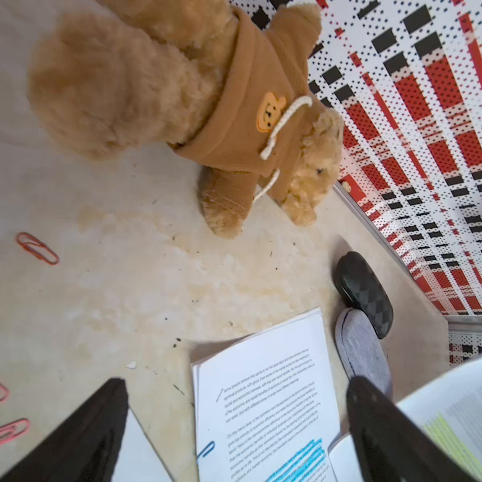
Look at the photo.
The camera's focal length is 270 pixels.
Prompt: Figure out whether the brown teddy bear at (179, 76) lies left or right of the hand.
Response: left

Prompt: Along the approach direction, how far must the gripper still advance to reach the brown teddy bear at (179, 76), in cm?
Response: 12.9 cm

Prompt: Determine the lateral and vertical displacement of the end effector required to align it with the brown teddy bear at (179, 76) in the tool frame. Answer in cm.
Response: left by 3.5 cm; up by 9.6 cm

